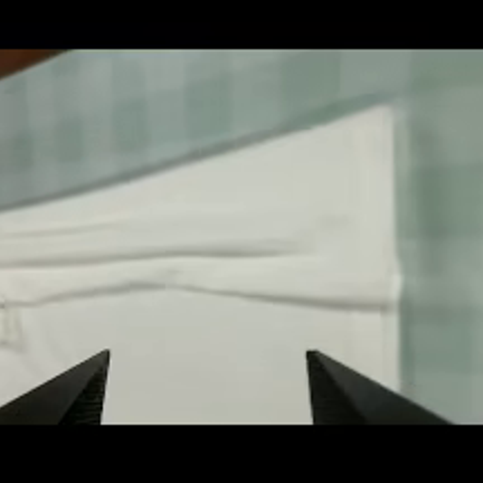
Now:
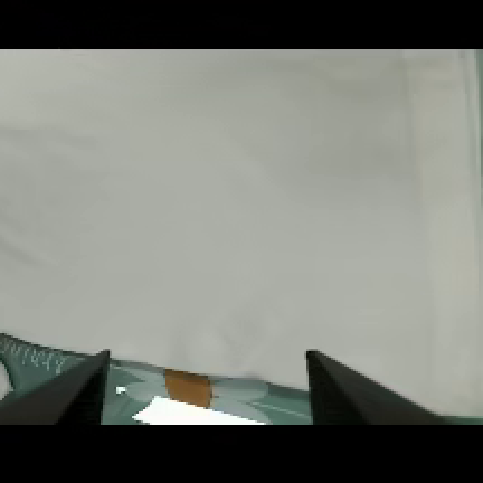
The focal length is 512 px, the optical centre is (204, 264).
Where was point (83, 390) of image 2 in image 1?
on the gripper
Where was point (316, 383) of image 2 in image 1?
on the gripper
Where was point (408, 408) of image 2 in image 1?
on the gripper
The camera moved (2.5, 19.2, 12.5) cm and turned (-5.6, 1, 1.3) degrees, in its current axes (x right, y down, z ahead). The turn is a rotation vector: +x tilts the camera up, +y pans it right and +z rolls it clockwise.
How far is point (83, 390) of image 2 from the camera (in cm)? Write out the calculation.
Match in image 1: it moves with the camera, so can't triangulate
Depth ≈ 16.2 cm
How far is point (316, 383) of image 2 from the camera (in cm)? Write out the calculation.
Match in image 1: it moves with the camera, so can't triangulate
Depth ≈ 18.4 cm
